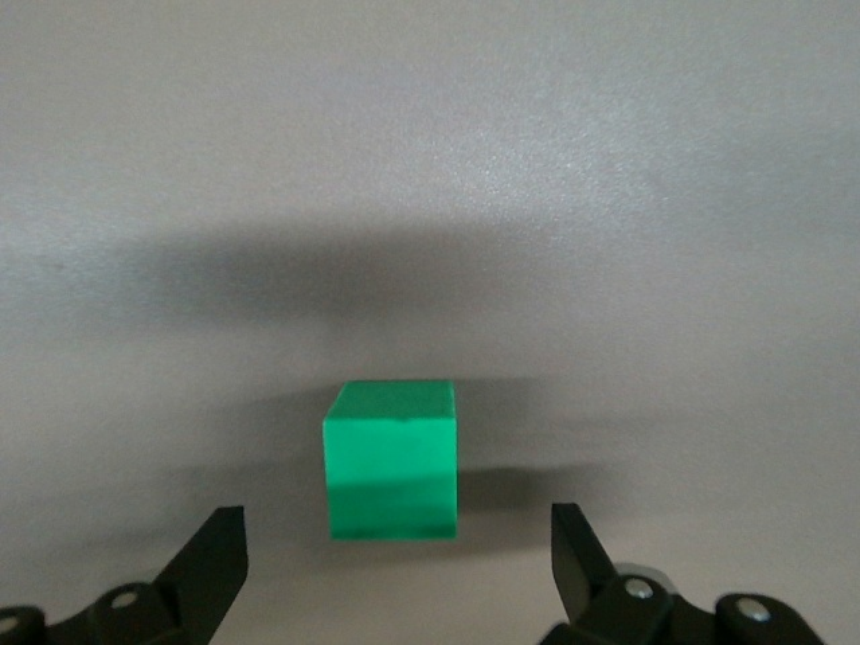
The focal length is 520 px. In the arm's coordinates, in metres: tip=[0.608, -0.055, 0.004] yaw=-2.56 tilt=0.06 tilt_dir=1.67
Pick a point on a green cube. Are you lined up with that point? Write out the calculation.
Green cube: at (394, 457)
Where the gripper would land: (402, 491)
Offset right in the image ≈ 0.001 m
Offset up in the image ≈ 0.029 m
Image right, in the arm's axes = (cos(yaw), sin(yaw)) = (cos(-2.56), sin(-2.56)) = (-0.836, -0.549)
Image up, in the arm's axes = (-sin(yaw), cos(yaw)) = (0.549, -0.836)
Move = offset right × image right + offset up × image up = 0.001 × (-0.836, -0.549) + 0.029 × (0.549, -0.836) = (0.015, -0.025) m
Goal = tip + move = (0.608, -0.055) + (0.015, -0.025) = (0.623, -0.080) m
Distance to move = √(0.015² + (-0.025)²) = 0.029 m
Lined up (within 0.02 m)? 0.029 ≥ 0.02, so no
